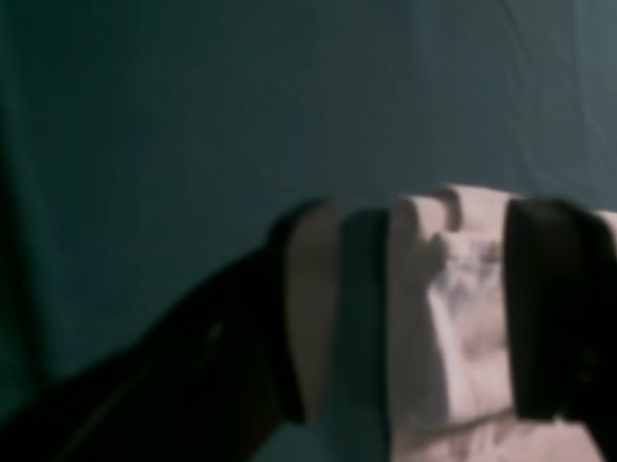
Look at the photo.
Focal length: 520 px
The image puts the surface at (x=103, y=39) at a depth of 18 cm.
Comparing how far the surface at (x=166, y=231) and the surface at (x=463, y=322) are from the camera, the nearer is the surface at (x=166, y=231).
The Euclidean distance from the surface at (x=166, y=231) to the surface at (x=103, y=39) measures 6 cm.
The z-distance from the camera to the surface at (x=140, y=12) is 18 cm.
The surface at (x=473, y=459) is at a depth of 22 cm.
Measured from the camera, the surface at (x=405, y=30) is 23 cm away.
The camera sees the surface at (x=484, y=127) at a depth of 25 cm.
